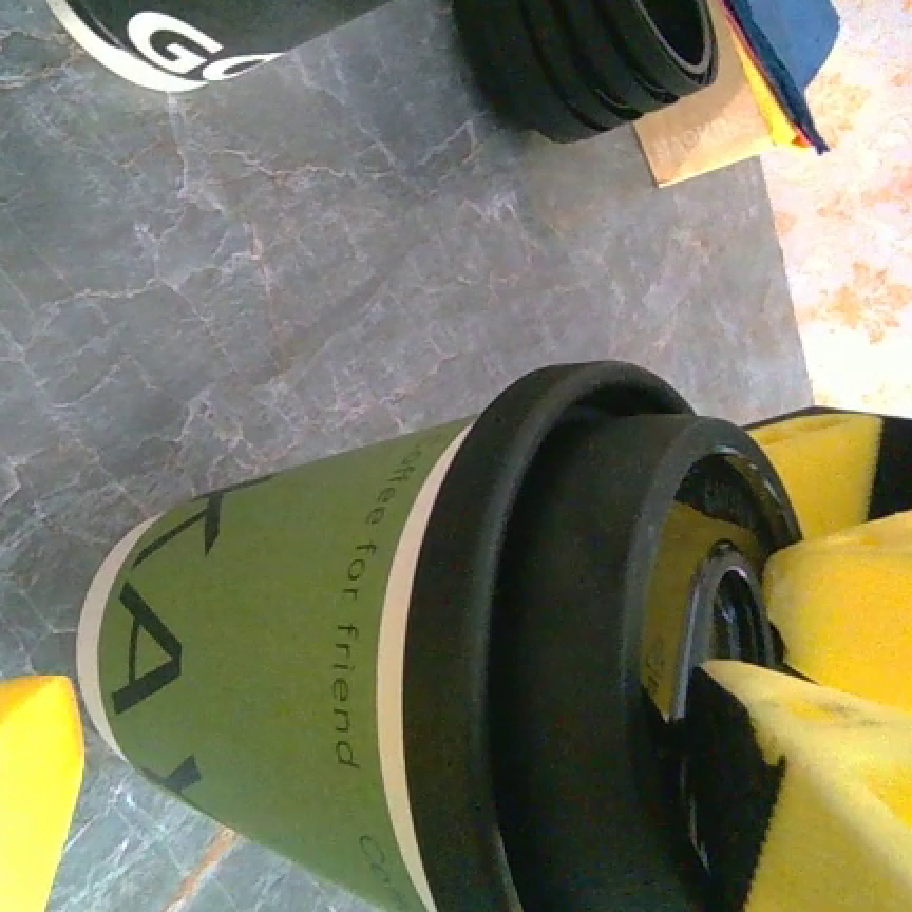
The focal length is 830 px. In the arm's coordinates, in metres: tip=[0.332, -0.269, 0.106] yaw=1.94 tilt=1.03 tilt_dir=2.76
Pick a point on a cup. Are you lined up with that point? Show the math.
Cup: pixel (267, 680)
Spot straight below the gripper: (371, 714)
Error right in the picture: about 0.006 m, after correcting for the viewing angle (in raw pixels, the point is left of the landing spot)
Error up in the picture: about 0.001 m
Picture right, in the arm's axes = (cos(yaw), sin(yaw)) = (cos(1.94), sin(1.94)) = (-0.361, 0.933)
Picture up, in the arm's axes = (-sin(yaw), cos(yaw)) = (-0.933, -0.361)
Move = error right * picture right + error up * picture up = 0.006 * (-0.361, 0.933) + 0.001 * (-0.933, -0.361) = (-0.003, 0.005) m
Goal = tip + move = (0.332, -0.269) + (-0.003, 0.005) = (0.329, -0.264) m
Length of the move = sqrt((-0.003)^2 + 0.005^2) = 0.006 m
Lined up (within 0.02 m)? 0.006 < 0.02, so yes
